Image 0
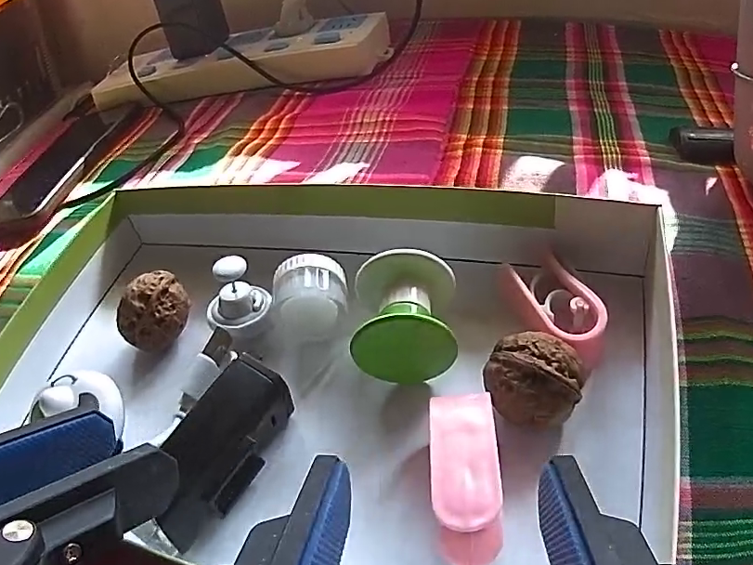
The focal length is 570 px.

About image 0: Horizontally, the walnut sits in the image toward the right.
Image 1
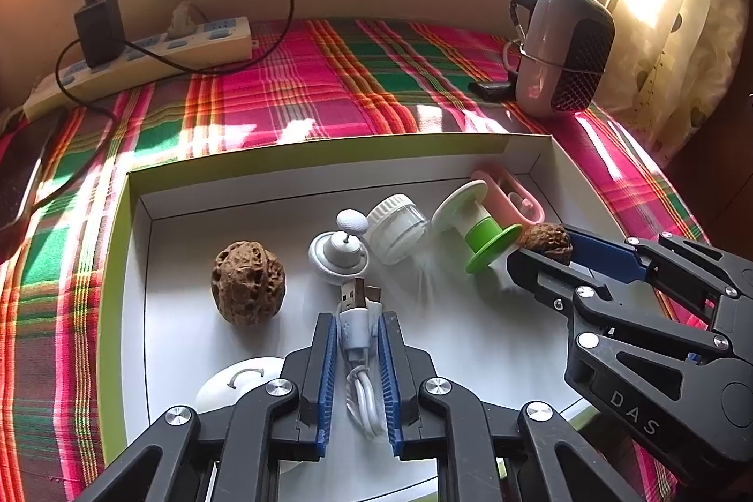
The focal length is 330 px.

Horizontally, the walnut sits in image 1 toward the left.
